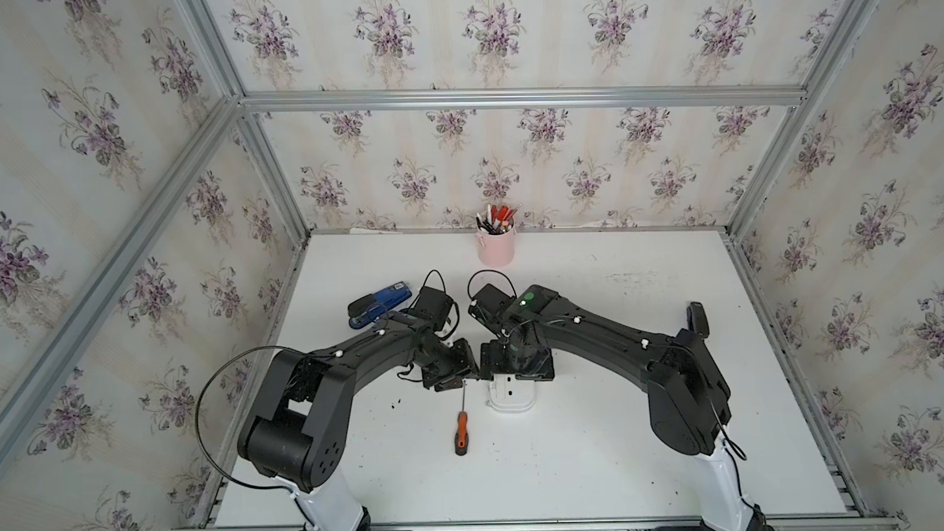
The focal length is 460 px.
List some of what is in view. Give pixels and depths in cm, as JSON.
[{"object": "orange handled screwdriver", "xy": [462, 438], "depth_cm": 85.3}, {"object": "pink pen cup", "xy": [498, 250], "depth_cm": 114.8}, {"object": "blue black stapler", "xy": [364, 306], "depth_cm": 101.8}, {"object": "red and black pens", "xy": [498, 221], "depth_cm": 111.1}]
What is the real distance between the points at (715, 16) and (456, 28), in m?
0.499
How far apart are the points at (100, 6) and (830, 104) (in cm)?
127.6
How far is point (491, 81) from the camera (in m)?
0.970
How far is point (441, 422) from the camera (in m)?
0.894
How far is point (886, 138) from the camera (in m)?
0.806
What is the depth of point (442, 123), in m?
1.042
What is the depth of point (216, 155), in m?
0.857
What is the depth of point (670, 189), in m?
1.193
